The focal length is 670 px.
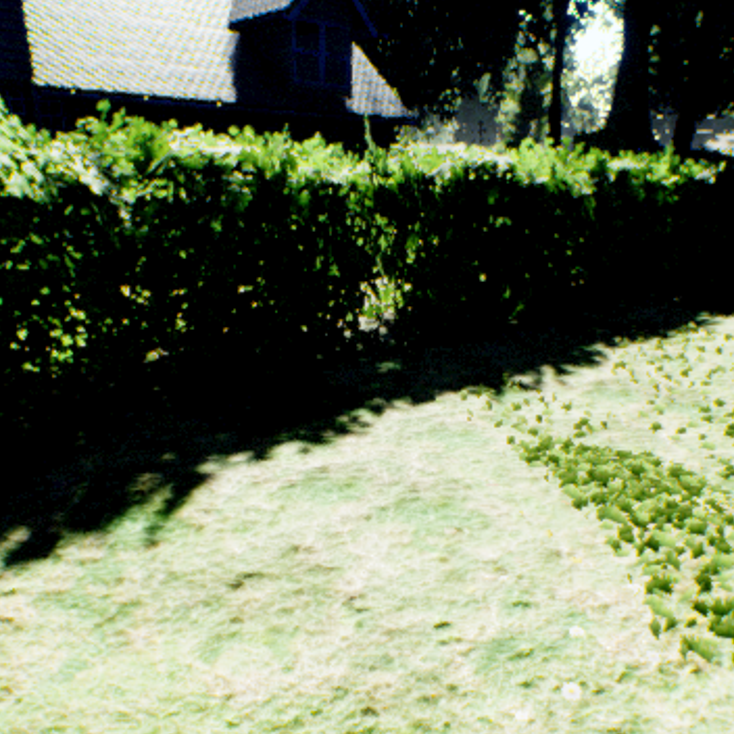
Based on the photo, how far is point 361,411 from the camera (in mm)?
6241

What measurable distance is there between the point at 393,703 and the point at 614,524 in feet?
6.87

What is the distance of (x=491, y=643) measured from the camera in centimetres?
315

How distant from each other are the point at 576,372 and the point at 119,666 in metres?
6.10

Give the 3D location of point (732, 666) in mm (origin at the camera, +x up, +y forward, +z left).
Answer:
(-1409, 2944, -1714)

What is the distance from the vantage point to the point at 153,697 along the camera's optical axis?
117 inches

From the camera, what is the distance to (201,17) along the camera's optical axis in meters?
18.9

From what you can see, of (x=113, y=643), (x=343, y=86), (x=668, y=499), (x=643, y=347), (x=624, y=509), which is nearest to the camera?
(x=113, y=643)

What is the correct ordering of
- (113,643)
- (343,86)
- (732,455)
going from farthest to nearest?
1. (343,86)
2. (732,455)
3. (113,643)

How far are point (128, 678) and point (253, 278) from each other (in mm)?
4801

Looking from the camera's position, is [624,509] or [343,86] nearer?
[624,509]

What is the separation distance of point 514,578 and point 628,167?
9232mm

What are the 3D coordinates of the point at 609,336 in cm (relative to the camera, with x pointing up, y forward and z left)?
(34, 937, -336)

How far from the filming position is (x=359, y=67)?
21467 millimetres

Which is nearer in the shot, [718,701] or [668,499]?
[718,701]

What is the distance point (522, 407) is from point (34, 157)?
4765mm

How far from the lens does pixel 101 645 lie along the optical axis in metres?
3.35

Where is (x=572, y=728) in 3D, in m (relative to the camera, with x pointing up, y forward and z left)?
(-1.54, 2.64, -0.88)

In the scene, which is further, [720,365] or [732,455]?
[720,365]

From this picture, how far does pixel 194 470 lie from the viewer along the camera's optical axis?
4.89m

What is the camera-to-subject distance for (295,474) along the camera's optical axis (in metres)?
4.84

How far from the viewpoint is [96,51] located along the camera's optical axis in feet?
51.8

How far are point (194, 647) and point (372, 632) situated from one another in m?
0.93
